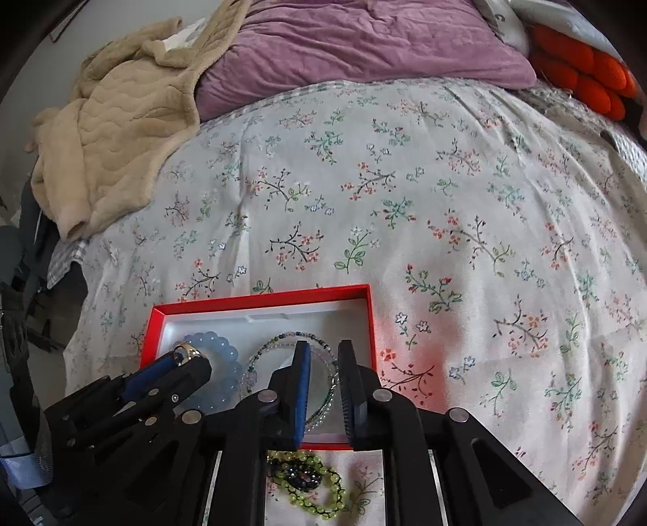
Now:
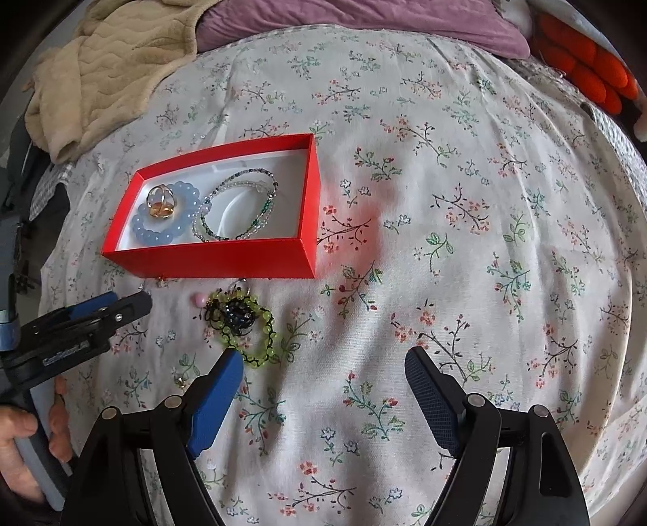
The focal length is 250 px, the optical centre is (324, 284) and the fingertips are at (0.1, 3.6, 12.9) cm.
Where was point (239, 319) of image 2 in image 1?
[306, 483]
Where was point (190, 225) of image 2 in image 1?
[236, 397]
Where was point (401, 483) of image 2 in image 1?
out of view
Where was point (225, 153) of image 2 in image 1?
[259, 302]
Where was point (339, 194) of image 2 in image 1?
[396, 333]
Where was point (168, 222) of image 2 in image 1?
[209, 390]
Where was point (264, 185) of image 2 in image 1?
[318, 355]
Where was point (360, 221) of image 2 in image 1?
[423, 367]
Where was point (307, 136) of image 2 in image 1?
[364, 289]
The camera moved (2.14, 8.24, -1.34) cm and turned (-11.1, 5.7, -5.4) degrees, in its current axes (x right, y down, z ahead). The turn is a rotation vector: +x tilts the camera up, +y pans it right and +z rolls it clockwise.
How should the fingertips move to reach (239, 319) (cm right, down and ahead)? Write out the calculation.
In image 1: (306, 483)
Lens distortion: too large to triangulate
Depth by eye ≈ 17.1 cm
Right of the camera ≈ -6.1 cm
Down from the camera ≈ 2.5 cm
Offset = (right, down, depth) - fingertips = (-6.1, 2.5, 17.1) - (0.1, 3.6, 12.9) = (-6.2, -1.1, 4.2) cm
Would closing now pinch that exact spot? no
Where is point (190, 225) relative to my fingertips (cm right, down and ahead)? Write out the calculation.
In image 1: (236, 397)
Lens distortion: too large to triangulate
Depth by eye ≈ 16.3 cm
Right of the camera ≈ -10.0 cm
Down from the camera ≈ -4.4 cm
Offset = (right, down, depth) - fingertips = (-10.0, -4.4, 16.3) - (0.1, 3.6, 12.9) = (-10.1, -8.0, 3.4) cm
Would closing now pinch that exact spot? no
